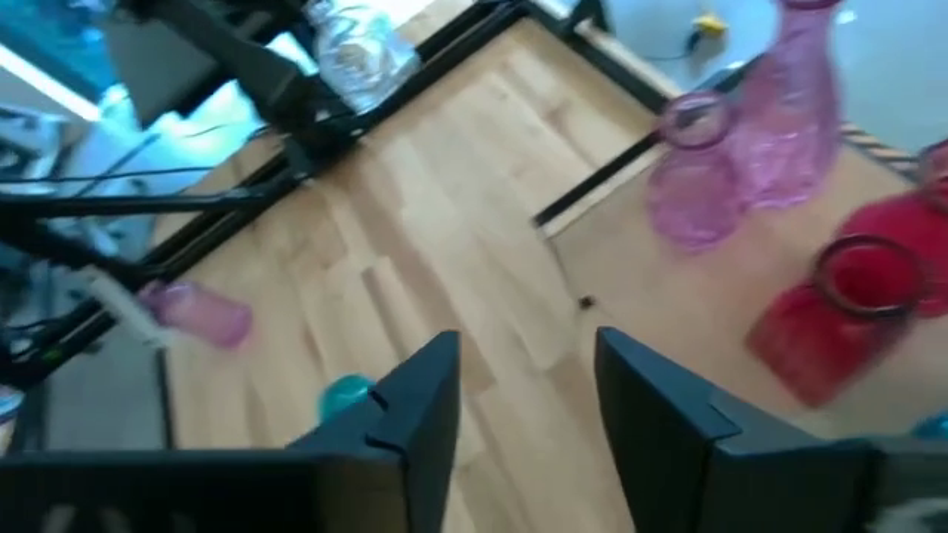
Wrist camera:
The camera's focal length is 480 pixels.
Input: To blur out the red vase at 883,287 for privacy, which half of the image should I blur, left or right?
Options: right | left
Output: right
Input: If a scanner swept across the photo starting from its right edge, which would it reach first, the round ribbed pink vase at 696,206 or the red vase at 883,287?
Options: the red vase | the round ribbed pink vase
Output: the red vase
Input: If the gripper sweeps from the far left of the camera view to the far right, does it pass the round ribbed pink vase at 696,206 before or after passing its current position?
Options: before | after
Output: after
Input: If you index the photo as a matrix with rows counted from the top, does the round ribbed pink vase at 696,206 sit in a later row than the red vase at 883,287?
Options: no | yes
Output: no
Input: Consider two claims. First: the red vase at 883,287 is farther from the lens than the round ribbed pink vase at 696,206. Second: the round ribbed pink vase at 696,206 is farther from the lens than the red vase at 883,287. Which one is wrong, the first claim or the second claim?
Options: the second claim | the first claim
Output: the first claim
